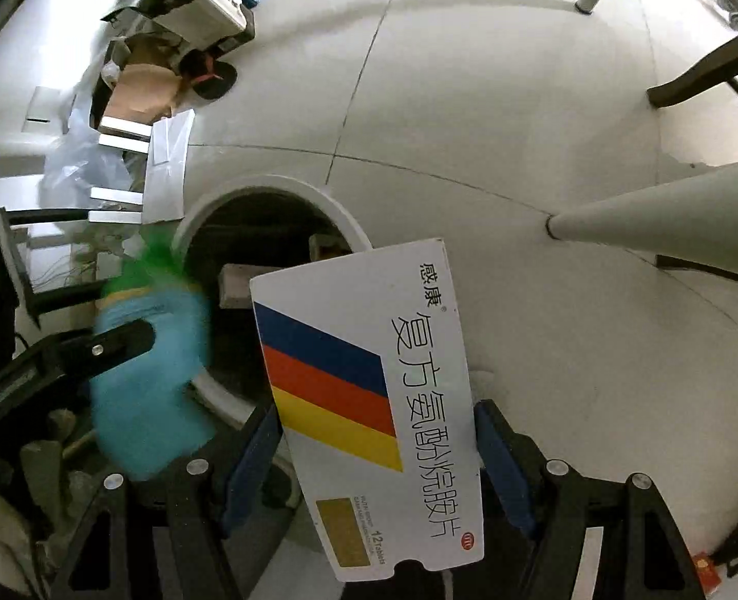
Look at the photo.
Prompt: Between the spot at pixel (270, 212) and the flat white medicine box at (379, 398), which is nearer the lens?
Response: the flat white medicine box at (379, 398)

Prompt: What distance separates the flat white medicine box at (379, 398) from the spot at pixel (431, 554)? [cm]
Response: 8.6 centimetres

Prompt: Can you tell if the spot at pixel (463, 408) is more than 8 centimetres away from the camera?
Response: yes

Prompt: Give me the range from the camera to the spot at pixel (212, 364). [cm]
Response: 33.6 centimetres

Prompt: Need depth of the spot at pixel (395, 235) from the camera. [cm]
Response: 50.0 centimetres

